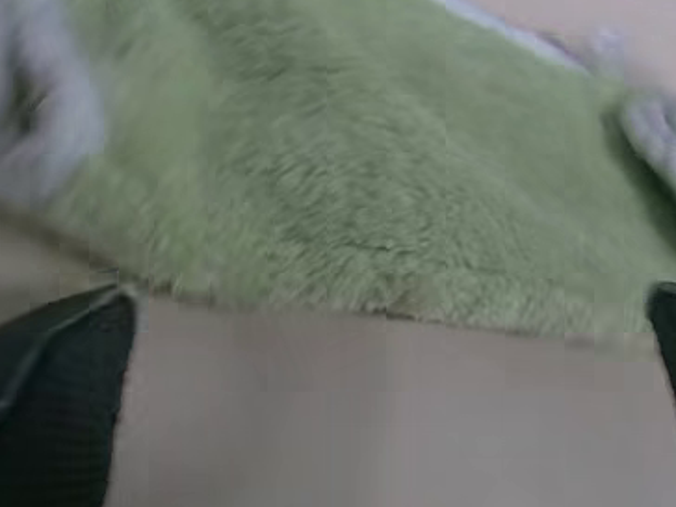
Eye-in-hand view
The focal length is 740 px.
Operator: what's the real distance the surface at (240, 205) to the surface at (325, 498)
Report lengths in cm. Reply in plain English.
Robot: I get 5 cm.
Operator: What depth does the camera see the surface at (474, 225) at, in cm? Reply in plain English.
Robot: About 16 cm.
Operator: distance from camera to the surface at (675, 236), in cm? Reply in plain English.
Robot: I'd say 23 cm.
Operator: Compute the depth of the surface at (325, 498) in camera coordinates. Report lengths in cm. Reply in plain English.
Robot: The surface at (325, 498) sits about 12 cm away.
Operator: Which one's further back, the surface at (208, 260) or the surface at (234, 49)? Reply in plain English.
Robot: The surface at (234, 49) is further away.
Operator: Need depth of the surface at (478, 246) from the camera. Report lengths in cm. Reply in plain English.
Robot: Estimated at 16 cm.
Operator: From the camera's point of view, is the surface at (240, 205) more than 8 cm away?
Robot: Yes
